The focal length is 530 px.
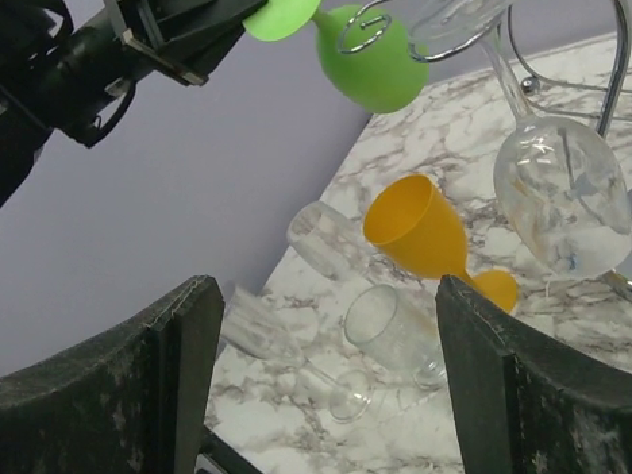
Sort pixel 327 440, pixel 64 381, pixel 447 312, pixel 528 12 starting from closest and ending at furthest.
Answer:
pixel 64 381
pixel 447 312
pixel 327 440
pixel 528 12

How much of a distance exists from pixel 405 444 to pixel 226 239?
0.53 meters

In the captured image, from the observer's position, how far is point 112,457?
84 mm

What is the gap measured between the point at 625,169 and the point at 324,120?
63.9 cm

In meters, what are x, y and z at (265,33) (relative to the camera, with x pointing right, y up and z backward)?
(-0.035, 0.140, -0.361)

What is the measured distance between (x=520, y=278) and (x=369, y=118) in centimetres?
67.2

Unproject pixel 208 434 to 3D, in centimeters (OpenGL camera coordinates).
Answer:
(-15.6, -28.7, -79.0)

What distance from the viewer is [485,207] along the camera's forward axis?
0.67m

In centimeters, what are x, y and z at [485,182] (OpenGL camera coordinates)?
(22.8, 7.3, -69.7)

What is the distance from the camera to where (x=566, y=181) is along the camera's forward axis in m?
0.28

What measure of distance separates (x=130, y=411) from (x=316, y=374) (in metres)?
0.62

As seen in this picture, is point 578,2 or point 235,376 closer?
point 578,2

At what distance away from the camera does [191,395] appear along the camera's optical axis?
12.3 cm

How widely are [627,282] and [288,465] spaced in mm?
426

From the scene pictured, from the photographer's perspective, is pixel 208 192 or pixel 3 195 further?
pixel 208 192

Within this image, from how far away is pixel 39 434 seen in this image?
0.214 ft

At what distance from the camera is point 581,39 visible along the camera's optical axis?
29.39 inches

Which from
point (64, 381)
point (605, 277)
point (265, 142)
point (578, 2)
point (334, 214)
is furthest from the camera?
point (265, 142)

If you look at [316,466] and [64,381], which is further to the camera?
[316,466]

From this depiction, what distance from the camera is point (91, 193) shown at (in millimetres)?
833

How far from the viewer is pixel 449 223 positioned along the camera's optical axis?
487 millimetres

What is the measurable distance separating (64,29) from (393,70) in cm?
26.2

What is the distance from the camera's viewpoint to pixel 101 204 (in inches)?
33.14
